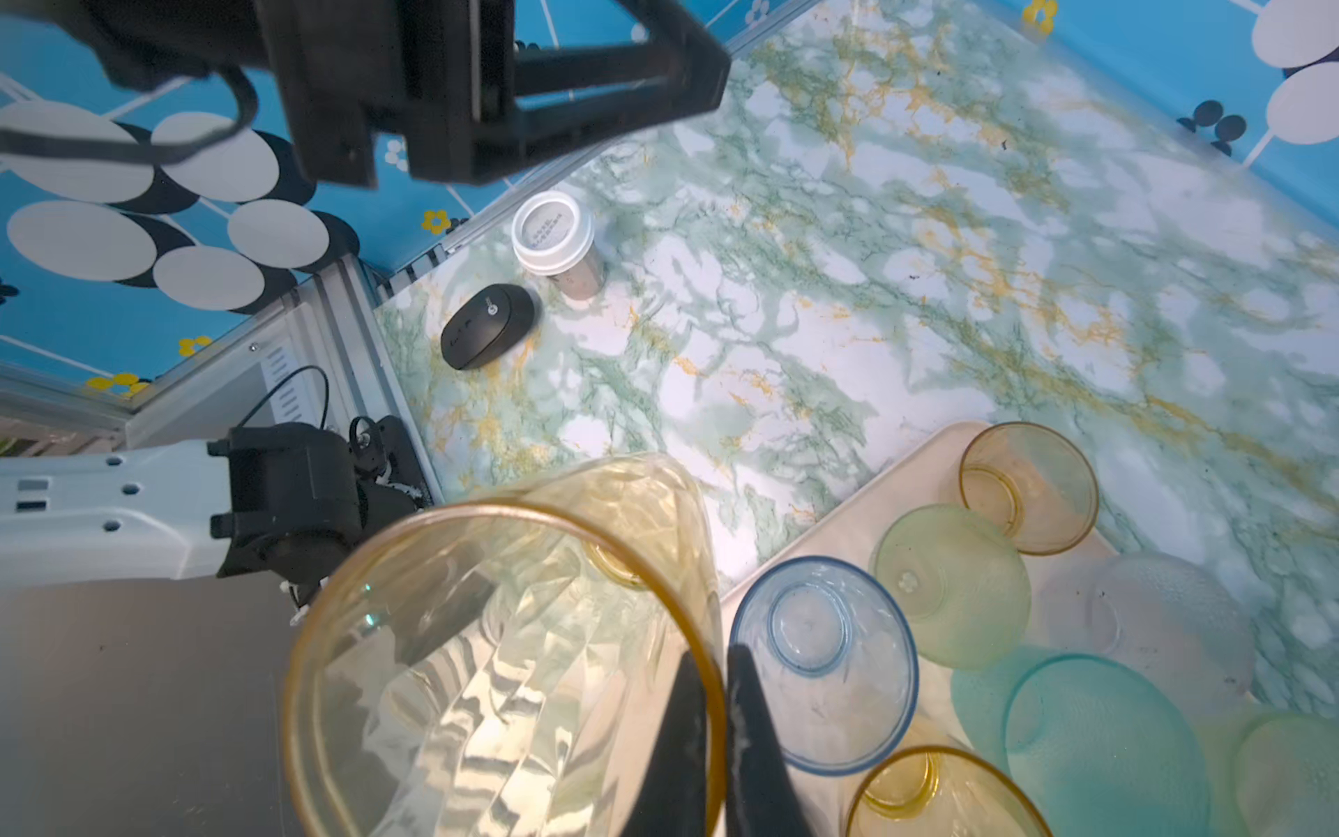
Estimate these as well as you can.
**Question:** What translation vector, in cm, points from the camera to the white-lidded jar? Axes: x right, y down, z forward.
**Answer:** -13.7, -14.9, 41.3

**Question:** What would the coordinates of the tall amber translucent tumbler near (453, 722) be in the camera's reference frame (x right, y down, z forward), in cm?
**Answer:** -6.6, 7.7, 12.1

